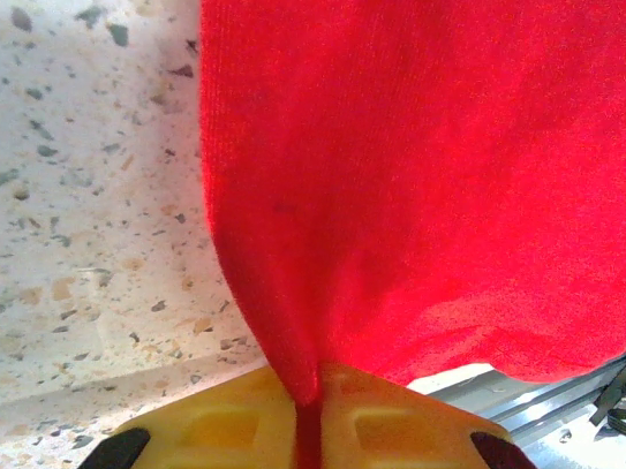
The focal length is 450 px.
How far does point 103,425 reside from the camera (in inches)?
3.54

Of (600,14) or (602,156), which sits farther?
(602,156)

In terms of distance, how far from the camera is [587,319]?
0.16m

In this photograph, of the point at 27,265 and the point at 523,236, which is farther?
the point at 523,236

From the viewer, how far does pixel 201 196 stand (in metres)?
0.07

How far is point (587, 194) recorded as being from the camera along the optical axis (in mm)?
115

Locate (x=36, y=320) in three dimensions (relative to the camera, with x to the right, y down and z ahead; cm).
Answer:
(-4.3, 1.3, 6.9)

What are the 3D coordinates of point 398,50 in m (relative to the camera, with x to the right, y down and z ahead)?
(0.012, -0.027, 0.065)

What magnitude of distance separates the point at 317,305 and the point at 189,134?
40 millimetres

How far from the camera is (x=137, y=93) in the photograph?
5.7 cm

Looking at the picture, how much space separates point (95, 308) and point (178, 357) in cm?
2.2

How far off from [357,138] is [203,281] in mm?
37

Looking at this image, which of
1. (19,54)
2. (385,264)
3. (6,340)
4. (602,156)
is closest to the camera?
(19,54)

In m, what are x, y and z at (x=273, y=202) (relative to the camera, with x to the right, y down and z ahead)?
(-0.006, -0.005, 0.070)

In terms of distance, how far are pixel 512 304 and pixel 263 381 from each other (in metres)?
0.08

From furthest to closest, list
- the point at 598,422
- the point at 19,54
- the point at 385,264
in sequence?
the point at 598,422
the point at 385,264
the point at 19,54

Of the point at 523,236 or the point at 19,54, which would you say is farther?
the point at 523,236

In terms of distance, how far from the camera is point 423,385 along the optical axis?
0.15 meters

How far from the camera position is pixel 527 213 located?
0.350ft

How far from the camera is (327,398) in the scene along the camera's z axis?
0.243 feet

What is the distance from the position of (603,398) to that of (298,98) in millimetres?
335

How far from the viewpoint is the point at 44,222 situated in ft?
0.20
